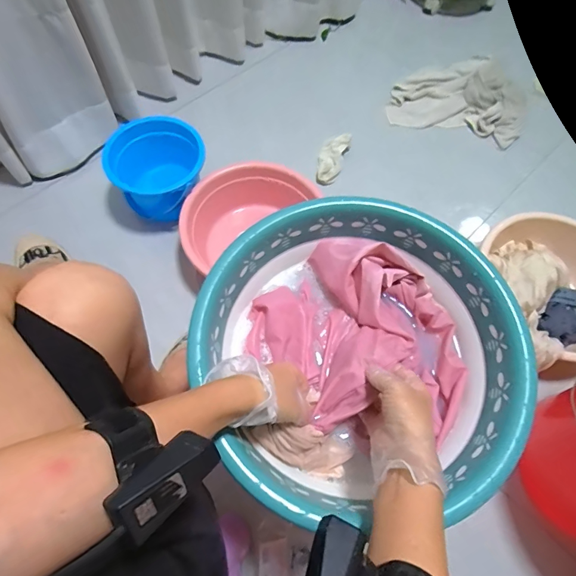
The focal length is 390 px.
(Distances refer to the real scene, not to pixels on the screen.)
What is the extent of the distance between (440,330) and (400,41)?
123.7 centimetres

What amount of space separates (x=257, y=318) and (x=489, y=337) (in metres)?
0.287

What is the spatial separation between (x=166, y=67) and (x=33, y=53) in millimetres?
299

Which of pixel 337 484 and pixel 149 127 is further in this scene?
pixel 149 127

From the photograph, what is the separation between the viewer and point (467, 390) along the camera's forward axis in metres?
0.488

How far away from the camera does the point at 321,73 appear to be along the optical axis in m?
1.270

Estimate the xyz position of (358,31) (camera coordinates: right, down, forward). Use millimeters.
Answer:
(231, -847, 1292)

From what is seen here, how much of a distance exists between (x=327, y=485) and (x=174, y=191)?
0.621m

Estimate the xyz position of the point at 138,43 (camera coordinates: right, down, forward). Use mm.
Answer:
(-355, -578, 928)

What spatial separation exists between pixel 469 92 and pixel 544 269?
0.611 metres

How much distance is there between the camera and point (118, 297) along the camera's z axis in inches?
14.78

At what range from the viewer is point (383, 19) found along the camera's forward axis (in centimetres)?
132.2

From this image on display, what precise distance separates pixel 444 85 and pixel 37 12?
40.22 inches

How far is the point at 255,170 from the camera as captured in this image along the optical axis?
2.851ft

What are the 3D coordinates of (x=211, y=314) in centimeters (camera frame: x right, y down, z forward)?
(-8.8, 3.0, 45.0)

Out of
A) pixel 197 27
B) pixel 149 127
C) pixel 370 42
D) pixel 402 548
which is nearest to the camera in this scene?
pixel 402 548

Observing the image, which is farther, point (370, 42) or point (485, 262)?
point (370, 42)

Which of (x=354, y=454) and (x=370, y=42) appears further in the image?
(x=370, y=42)

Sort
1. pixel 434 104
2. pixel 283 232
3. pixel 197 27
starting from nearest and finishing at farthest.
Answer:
pixel 283 232
pixel 197 27
pixel 434 104

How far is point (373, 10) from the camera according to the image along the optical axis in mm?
1305

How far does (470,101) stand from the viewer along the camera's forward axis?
112.3 centimetres

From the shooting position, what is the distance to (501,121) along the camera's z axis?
3.558ft

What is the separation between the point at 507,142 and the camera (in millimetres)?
1079
